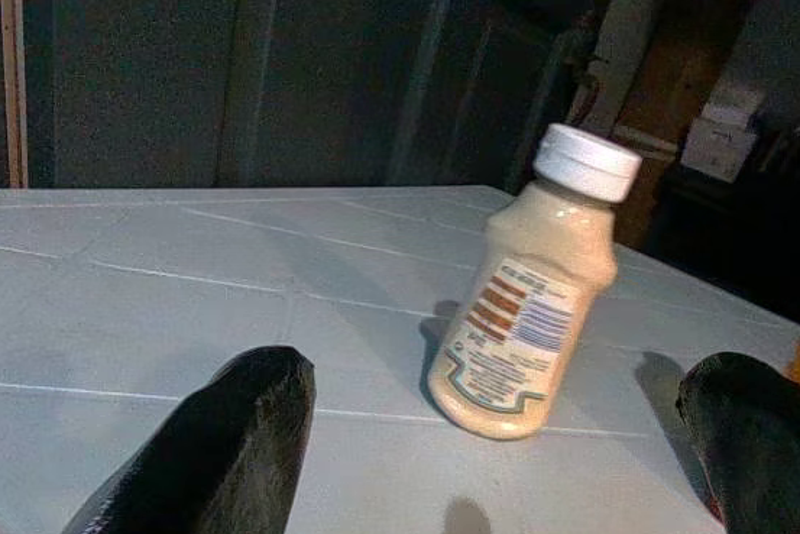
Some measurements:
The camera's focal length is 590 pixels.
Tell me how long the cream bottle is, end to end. Roughly 0.133 m
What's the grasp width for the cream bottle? Roughly 0.049 m
